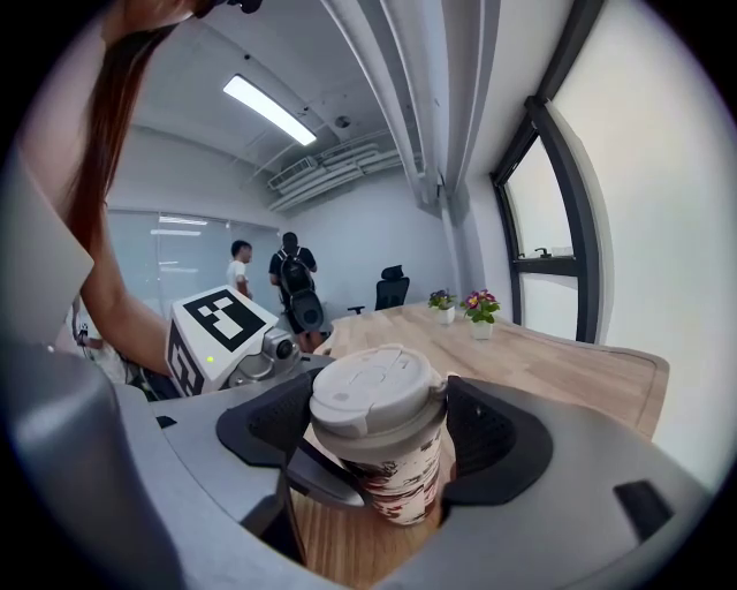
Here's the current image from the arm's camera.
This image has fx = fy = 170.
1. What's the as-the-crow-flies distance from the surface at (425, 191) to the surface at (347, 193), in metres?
1.57 m.
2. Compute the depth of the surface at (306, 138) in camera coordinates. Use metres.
1.63 m.
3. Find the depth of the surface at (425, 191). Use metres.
2.12 m.
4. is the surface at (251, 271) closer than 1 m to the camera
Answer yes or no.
No.
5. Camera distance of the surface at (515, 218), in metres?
1.21 m.
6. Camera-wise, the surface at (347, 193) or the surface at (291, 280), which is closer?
The surface at (291, 280).
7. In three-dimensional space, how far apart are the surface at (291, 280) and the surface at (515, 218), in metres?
2.34 m.
